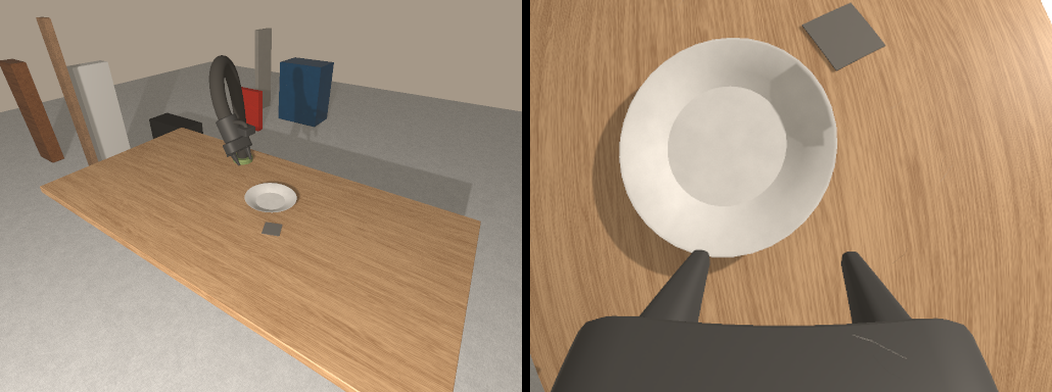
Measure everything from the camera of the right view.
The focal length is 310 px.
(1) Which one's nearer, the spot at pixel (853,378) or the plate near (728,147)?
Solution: the spot at pixel (853,378)
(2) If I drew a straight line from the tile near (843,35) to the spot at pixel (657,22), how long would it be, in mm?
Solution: about 194 mm
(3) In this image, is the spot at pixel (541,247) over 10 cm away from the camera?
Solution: yes
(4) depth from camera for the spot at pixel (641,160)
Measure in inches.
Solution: about 10.0 in
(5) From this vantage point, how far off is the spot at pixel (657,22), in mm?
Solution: about 274 mm
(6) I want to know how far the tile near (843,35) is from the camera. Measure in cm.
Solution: about 26.9 cm
